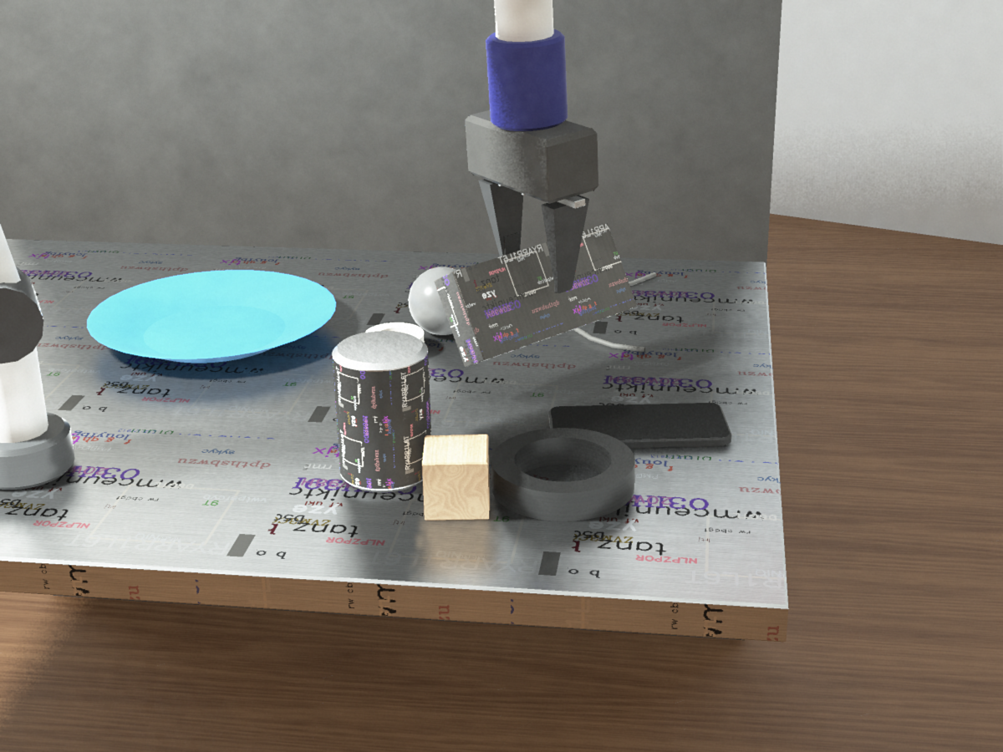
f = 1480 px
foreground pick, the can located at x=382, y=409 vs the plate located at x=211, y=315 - the can
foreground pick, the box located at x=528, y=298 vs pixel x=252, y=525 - pixel x=252, y=525
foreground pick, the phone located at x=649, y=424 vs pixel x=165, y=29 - the phone located at x=649, y=424
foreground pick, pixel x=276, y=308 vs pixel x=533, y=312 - pixel x=533, y=312
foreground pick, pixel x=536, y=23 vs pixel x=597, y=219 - pixel x=536, y=23
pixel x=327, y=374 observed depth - 4.5 ft
